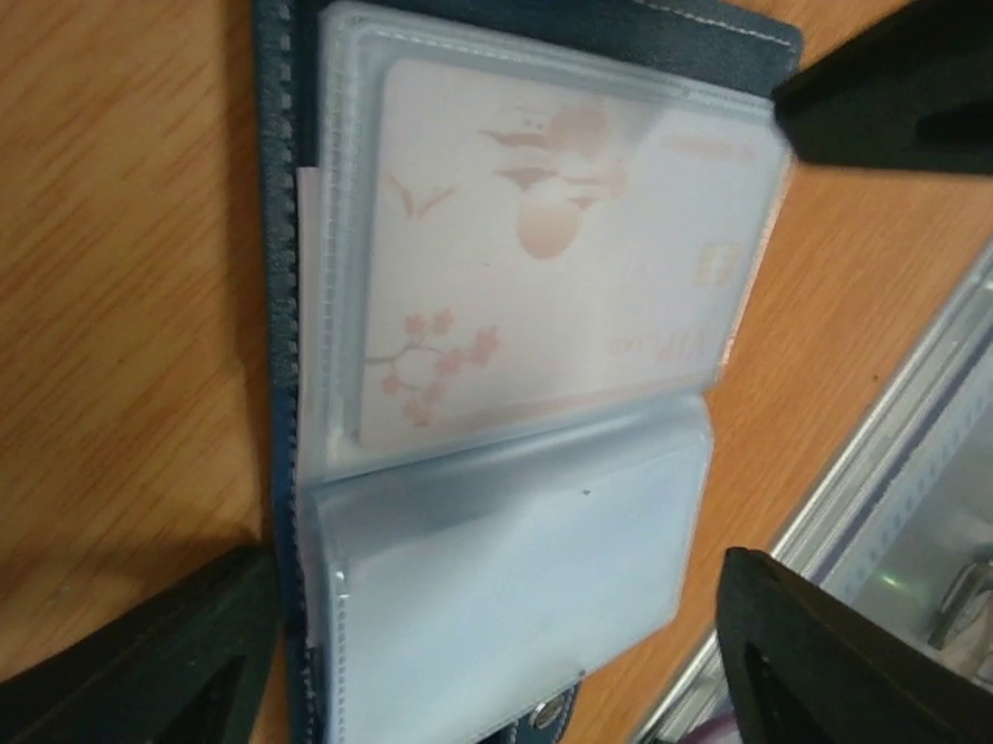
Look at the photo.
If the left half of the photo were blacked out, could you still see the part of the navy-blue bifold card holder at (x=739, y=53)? yes
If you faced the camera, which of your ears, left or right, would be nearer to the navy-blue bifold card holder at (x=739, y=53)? left
